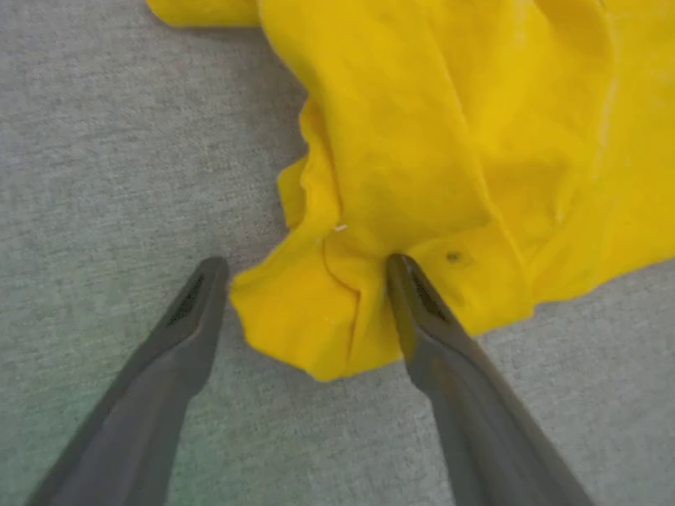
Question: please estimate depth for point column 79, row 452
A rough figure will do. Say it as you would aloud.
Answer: six centimetres

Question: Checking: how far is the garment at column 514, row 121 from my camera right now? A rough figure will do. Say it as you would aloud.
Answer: ten centimetres

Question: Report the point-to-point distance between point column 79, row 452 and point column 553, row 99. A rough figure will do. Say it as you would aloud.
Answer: twelve centimetres

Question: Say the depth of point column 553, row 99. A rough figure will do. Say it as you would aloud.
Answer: ten centimetres

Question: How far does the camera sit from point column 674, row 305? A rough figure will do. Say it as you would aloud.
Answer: thirteen centimetres

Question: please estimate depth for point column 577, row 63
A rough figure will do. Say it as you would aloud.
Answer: ten centimetres

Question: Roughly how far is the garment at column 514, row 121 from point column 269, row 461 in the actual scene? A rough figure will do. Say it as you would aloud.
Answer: ten centimetres

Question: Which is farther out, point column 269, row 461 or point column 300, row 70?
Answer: point column 269, row 461

